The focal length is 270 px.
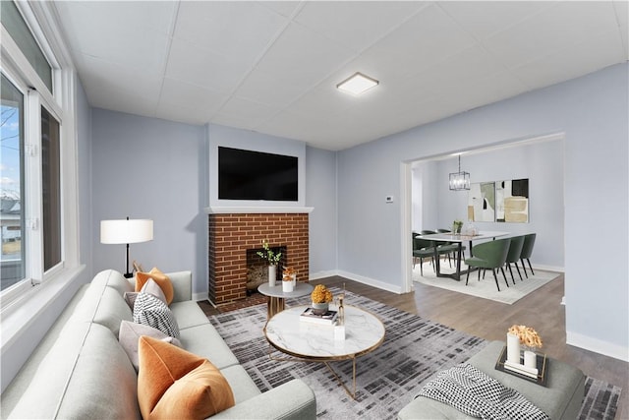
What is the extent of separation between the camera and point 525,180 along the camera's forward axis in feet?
20.2

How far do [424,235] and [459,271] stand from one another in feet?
3.91

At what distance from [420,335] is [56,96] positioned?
3.83 meters

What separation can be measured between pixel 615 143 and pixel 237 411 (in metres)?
3.44

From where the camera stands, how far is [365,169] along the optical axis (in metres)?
4.94

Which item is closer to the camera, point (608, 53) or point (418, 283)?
point (608, 53)

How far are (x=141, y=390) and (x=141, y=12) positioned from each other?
207 cm

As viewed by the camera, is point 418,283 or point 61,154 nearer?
point 61,154

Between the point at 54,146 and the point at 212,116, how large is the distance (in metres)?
1.80

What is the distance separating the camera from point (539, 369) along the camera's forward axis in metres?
1.53

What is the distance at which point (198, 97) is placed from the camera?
299 cm

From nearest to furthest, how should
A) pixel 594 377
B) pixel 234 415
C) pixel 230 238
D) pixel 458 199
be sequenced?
pixel 234 415
pixel 594 377
pixel 230 238
pixel 458 199

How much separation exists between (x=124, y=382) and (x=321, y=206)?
4.54 metres

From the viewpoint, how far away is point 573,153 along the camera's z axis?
2.59 metres

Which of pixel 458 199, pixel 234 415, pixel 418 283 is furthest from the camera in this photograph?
pixel 458 199

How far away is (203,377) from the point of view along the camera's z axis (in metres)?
0.98

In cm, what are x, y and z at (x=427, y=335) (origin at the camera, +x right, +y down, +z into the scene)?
(115, 128, 278)

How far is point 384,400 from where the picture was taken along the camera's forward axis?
187 cm

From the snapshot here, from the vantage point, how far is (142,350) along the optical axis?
1003mm

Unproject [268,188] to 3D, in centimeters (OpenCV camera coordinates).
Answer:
(-73, -35, 436)

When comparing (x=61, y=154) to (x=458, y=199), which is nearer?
(x=61, y=154)

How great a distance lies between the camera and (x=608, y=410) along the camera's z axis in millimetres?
1763

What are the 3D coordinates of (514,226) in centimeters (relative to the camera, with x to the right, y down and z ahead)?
(465, 39, 635)
